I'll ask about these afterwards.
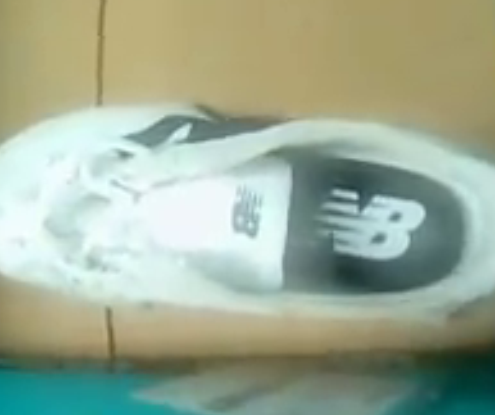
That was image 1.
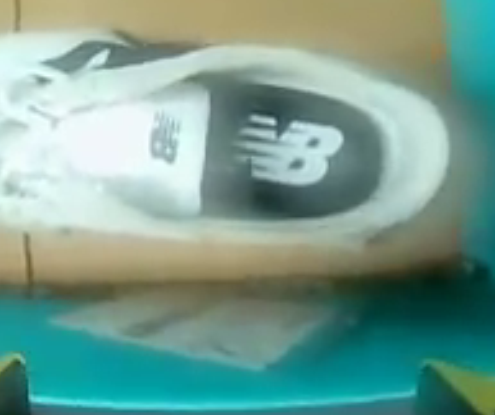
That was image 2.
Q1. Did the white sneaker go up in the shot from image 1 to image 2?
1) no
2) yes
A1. 2

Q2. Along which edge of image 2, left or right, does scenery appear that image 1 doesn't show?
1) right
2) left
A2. 1

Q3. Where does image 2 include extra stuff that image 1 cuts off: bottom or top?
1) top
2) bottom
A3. 2

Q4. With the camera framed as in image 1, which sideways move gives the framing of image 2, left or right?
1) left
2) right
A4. 2

